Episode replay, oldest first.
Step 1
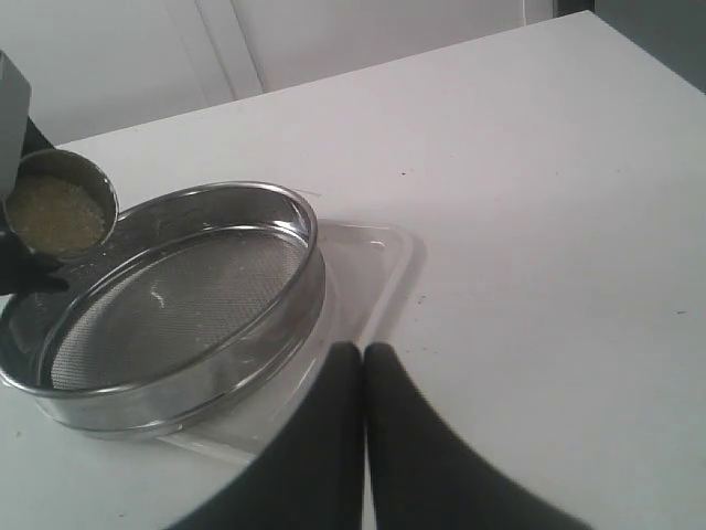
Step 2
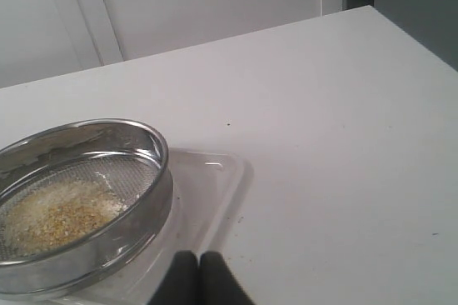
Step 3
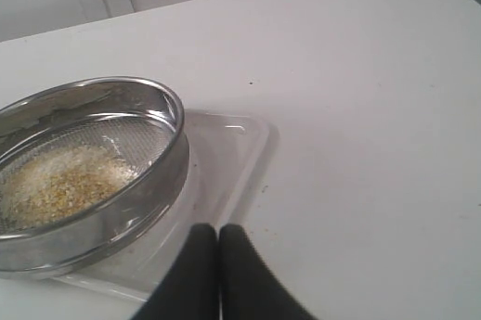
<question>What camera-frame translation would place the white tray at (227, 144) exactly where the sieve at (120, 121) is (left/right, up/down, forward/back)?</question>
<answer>left 4 inches, then up 1 inch, then forward 2 inches</answer>
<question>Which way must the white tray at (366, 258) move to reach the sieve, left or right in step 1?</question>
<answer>left</answer>
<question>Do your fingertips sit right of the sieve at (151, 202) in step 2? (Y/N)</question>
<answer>Y</answer>
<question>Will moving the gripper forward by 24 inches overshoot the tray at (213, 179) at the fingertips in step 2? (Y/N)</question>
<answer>Y</answer>
